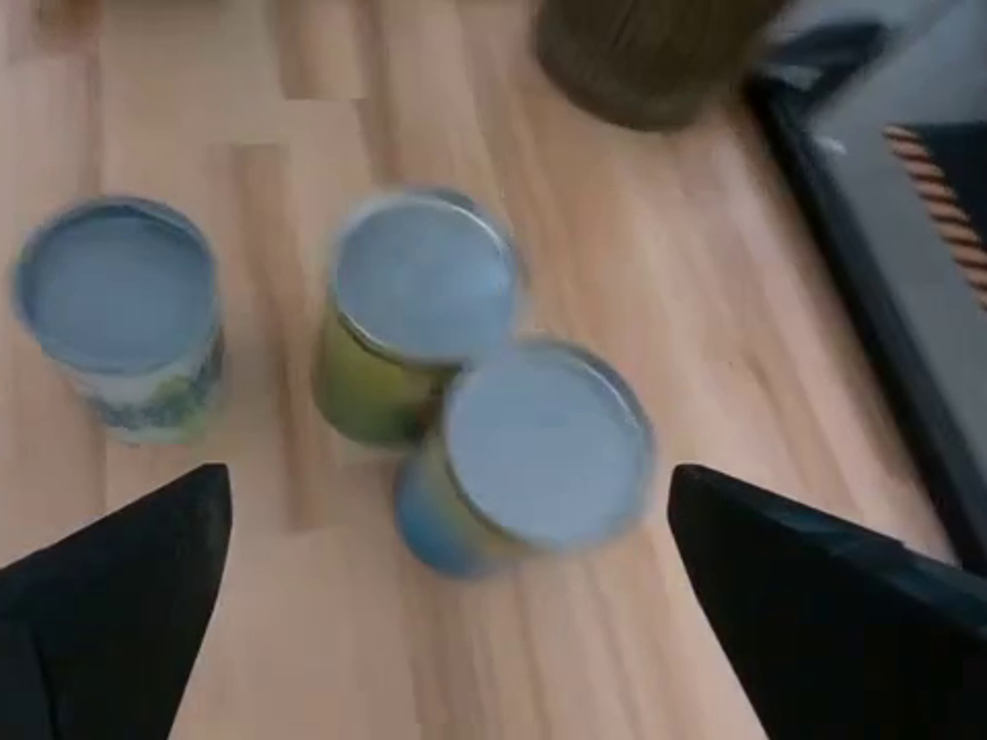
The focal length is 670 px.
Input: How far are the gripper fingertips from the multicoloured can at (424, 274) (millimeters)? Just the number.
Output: 129
